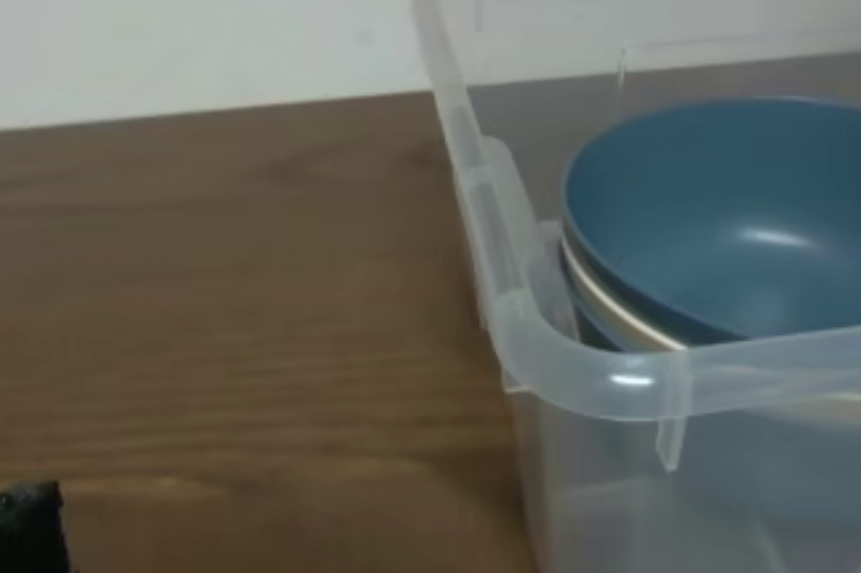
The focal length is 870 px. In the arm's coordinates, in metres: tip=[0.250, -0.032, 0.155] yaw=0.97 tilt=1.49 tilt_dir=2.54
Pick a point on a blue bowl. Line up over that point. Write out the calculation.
Blue bowl: pixel (771, 214)
Going straight down, the gripper lands: below the picture
Error right in the picture: about 0.124 m
Error up in the picture: about 0.240 m
Picture right, in the arm's axes = (cos(yaw), sin(yaw)) = (cos(0.97), sin(0.97)) = (0.565, 0.825)
Picture up, in the arm's axes = (-sin(yaw), cos(yaw)) = (-0.825, 0.565)
Move = error right * picture right + error up * picture up = 0.124 * (0.565, 0.825) + 0.240 * (-0.825, 0.565) = (-0.128, 0.238) m
New position = tip + move = (0.250, -0.032) + (-0.128, 0.238) = (0.122, 0.206) m
Length of the move = sqrt((-0.128)^2 + 0.238^2) = 0.270 m
Lined up before the move (within 0.02 m)? 0.270 >= 0.02, so no
